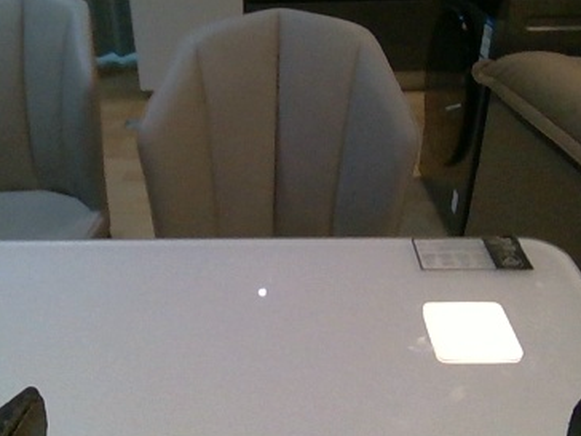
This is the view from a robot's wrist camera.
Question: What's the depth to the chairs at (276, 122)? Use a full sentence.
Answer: In this image, the depth of the chairs at (276, 122) is roughly 103.7 centimeters.

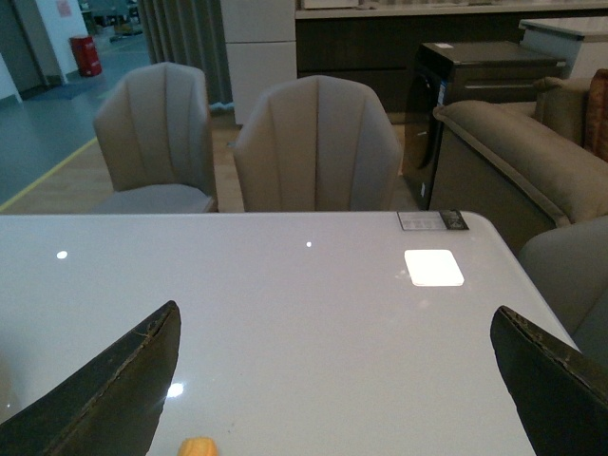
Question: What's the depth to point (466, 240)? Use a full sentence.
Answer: In this image, the depth of point (466, 240) is roughly 75.9 centimeters.

